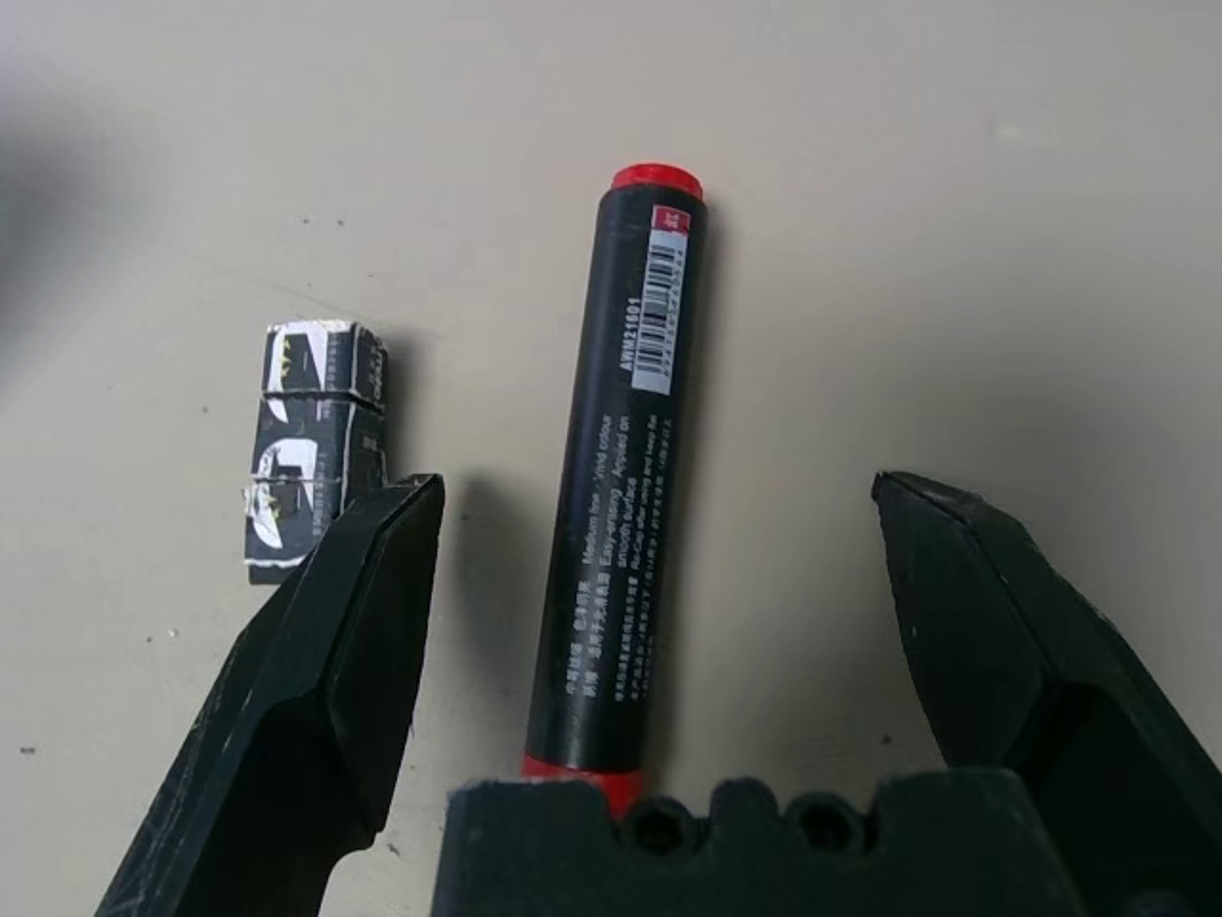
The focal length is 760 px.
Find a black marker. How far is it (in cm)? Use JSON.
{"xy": [623, 480], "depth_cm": 11.3}
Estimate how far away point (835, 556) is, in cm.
11.9
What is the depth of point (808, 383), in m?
0.124
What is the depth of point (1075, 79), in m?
0.129
